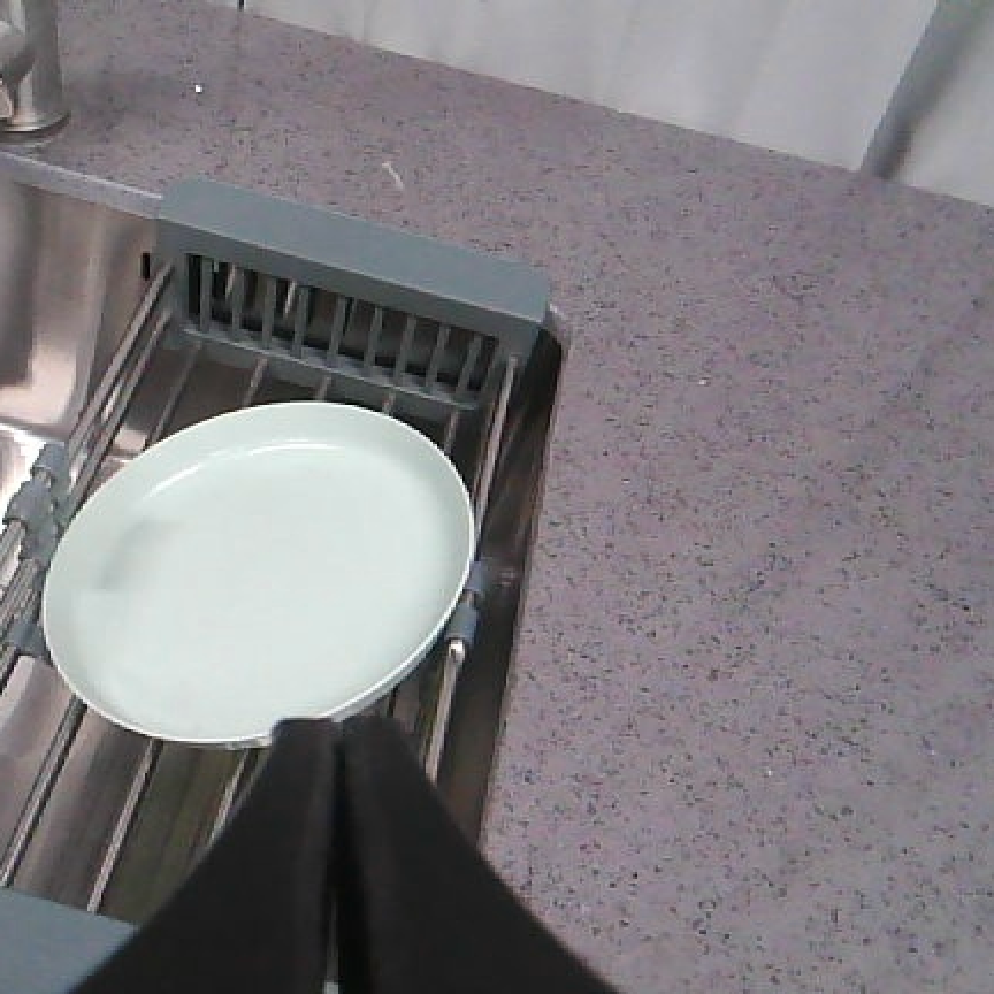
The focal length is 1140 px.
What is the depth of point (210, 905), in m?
0.080
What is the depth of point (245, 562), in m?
0.491
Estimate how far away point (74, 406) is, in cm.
67.0
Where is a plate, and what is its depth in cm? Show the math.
Location: (265, 569)
Edge pixels: (46, 639), (470, 507)
Size in pixels = √((470 - 46)² + (639 - 507)²) = 444 px
Real size ≈ 18.0 cm
Depth = focal length · real size / size in pixels = 1140 · 18.0 / 444 = 46.2 cm
